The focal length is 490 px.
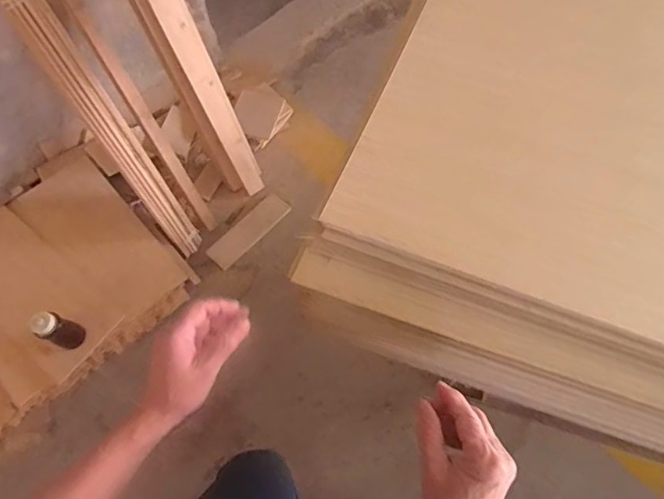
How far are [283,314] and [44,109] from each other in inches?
43.92

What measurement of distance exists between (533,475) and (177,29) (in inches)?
63.45

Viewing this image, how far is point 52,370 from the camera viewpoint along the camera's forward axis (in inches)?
57.12

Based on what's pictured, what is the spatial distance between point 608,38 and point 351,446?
1.153m

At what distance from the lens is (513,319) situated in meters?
0.553

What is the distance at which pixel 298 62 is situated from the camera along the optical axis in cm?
211.5

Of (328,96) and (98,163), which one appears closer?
(98,163)

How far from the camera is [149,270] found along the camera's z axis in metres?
1.636

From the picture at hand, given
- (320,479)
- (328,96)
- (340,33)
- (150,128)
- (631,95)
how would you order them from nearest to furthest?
(631,95), (320,479), (150,128), (328,96), (340,33)

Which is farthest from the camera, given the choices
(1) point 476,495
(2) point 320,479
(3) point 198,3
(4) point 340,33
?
(4) point 340,33

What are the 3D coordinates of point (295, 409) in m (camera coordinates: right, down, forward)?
(-0.109, 0.477, 1.447)

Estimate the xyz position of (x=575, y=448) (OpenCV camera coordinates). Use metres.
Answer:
(0.625, 0.512, 1.268)

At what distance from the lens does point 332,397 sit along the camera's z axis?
144.6 centimetres

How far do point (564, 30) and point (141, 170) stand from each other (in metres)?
1.257

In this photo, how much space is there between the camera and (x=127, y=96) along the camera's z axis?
1482mm

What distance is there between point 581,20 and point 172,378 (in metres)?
0.656

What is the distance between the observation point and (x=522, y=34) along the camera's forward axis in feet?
2.123

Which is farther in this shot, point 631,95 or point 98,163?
point 98,163

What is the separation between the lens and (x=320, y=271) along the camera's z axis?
1.830ft

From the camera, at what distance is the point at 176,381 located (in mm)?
469

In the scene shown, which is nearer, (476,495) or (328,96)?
(476,495)

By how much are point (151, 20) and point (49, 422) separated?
4.164ft

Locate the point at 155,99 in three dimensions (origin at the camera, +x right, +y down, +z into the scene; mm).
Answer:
(-718, -606, 1969)
